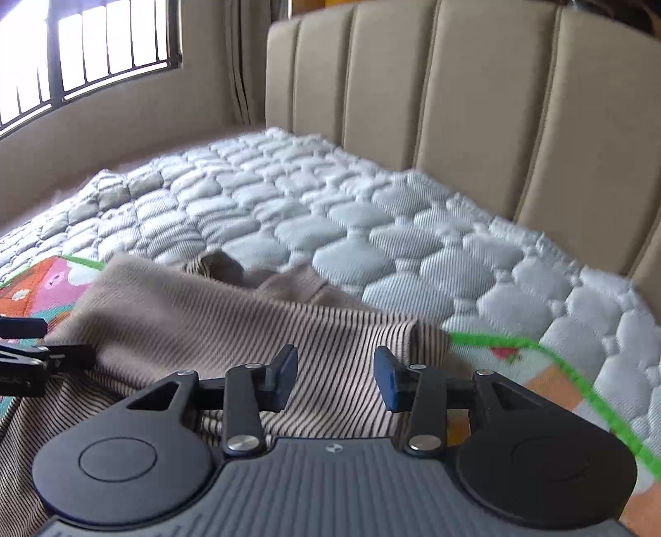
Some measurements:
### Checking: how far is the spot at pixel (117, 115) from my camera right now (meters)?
1.006 m.

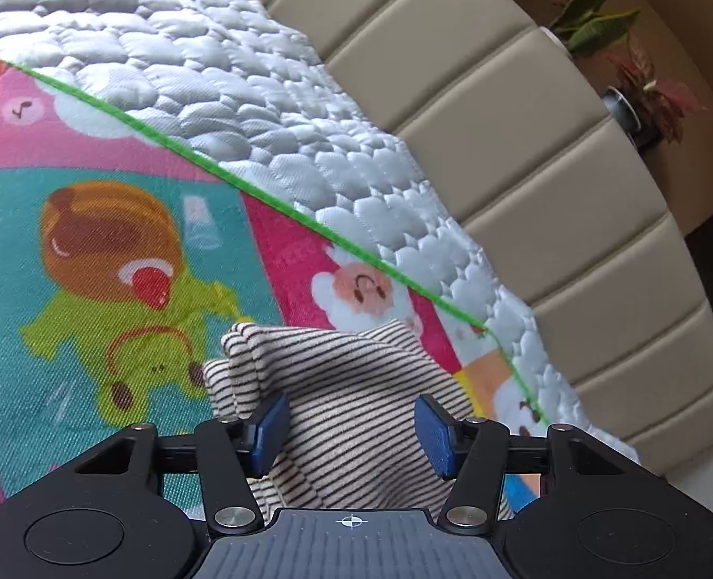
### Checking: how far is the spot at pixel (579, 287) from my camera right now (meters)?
0.572 m.

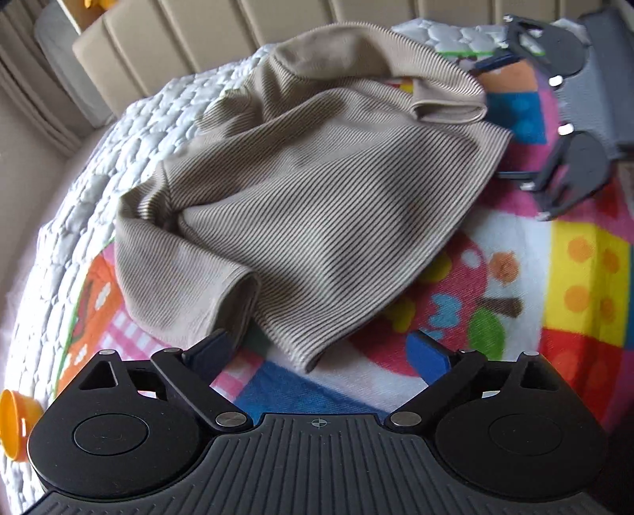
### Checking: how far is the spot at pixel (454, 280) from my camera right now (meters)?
0.209 m.

